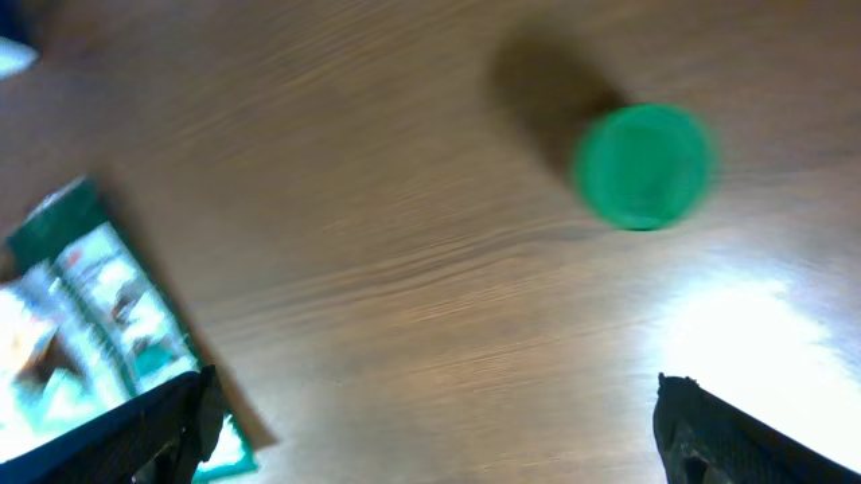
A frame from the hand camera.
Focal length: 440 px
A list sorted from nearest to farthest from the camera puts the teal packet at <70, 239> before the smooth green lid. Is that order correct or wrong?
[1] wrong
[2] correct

1

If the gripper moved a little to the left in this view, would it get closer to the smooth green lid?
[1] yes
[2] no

2

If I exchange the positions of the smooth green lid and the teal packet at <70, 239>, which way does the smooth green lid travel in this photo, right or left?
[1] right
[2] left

2

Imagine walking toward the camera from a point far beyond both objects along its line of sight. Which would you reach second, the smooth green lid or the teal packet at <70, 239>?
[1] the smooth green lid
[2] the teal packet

1

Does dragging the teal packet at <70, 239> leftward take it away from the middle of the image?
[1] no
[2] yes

2

